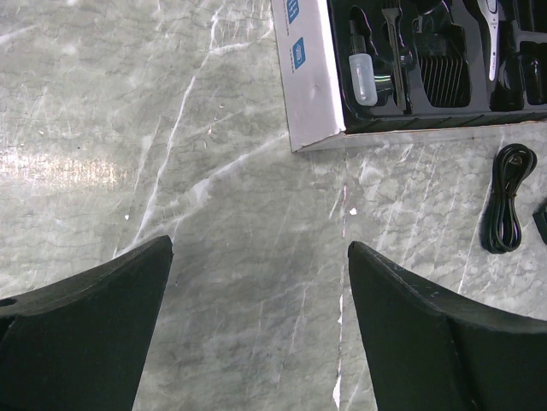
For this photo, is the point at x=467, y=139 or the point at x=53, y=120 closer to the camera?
The point at x=53, y=120.

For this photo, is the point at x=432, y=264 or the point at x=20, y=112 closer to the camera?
The point at x=20, y=112.

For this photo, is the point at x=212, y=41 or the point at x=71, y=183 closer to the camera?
The point at x=71, y=183.

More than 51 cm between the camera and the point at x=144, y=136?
No.

